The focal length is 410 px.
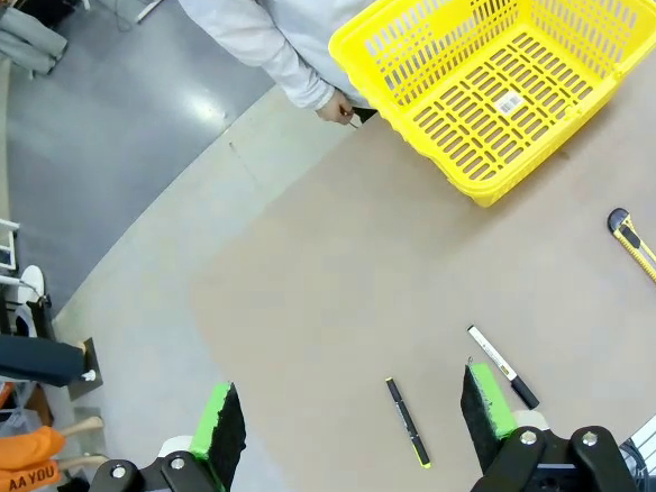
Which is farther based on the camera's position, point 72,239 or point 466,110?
point 72,239

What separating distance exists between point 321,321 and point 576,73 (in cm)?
53.4

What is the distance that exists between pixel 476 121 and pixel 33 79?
4607 millimetres

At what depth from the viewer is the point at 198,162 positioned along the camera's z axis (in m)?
1.95

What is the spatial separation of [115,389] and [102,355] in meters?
0.21

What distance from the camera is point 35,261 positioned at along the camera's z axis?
2.48m

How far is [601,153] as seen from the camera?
465 millimetres

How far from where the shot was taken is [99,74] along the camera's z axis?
2641mm

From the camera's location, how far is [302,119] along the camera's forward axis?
5.747ft

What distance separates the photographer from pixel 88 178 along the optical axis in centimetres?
236.9

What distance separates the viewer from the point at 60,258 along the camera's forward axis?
2.32 meters

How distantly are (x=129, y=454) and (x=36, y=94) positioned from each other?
11.430 ft

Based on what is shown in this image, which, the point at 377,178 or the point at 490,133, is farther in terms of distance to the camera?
the point at 377,178

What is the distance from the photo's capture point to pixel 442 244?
52.9 centimetres

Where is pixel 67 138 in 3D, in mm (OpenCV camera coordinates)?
(-1998, -846, 2619)

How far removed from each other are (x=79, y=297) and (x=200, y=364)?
1.06 m

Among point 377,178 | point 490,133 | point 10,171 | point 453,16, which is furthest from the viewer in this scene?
point 10,171

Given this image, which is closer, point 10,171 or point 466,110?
point 466,110

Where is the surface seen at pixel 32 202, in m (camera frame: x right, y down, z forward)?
(-2.391, -0.372, 2.671)

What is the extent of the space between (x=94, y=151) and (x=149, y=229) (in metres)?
0.96

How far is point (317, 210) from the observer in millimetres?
610

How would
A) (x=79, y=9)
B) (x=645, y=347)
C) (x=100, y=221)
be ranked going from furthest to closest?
(x=79, y=9)
(x=100, y=221)
(x=645, y=347)

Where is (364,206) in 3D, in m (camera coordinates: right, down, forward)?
(0.053, -0.057, 0.582)
